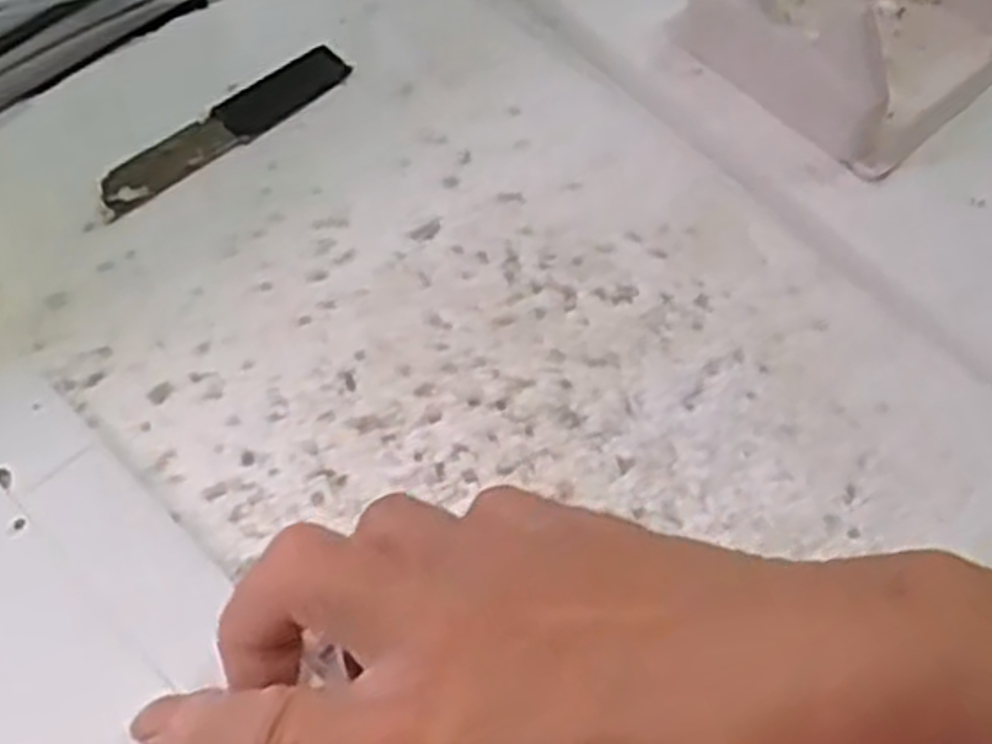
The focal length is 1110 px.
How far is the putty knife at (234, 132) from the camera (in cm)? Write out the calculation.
Opposite edges: (102, 207), (343, 58)
True span across the view ~ 10.4 cm
Apparent span = sqrt((343 - 102)**2 + (207 - 58)**2) = 283 px
Distance from the camera = focal length * true span / apparent span = 1110 * 10.4 / 283 = 40.8 cm
